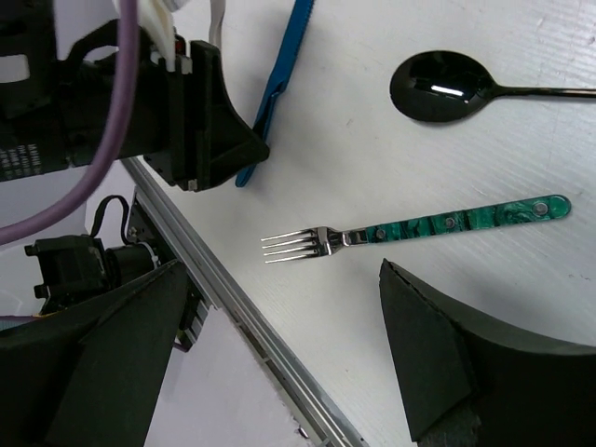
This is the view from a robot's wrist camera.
The surface at (26, 64) lies at roughly 15.3 cm from the camera.
Along the camera's viewing axis, the surface at (80, 345) is 7.7 cm out.
In camera coordinates, the surface at (60, 153) has a depth of 20.2 cm.
Between the surface at (57, 367) and the surface at (80, 345), the distance is 0.7 cm.
Of the surface at (490, 320) and the surface at (220, 193), the camera is closer to the surface at (490, 320).
The real-world distance between the surface at (202, 16) and the surface at (26, 64) is approximately 26.9 cm.
Out of the surface at (202, 16) and the surface at (57, 367), the one further from the camera is the surface at (202, 16).
Measured point to point, the surface at (60, 153) and the surface at (220, 193) are 19.4 cm apart.
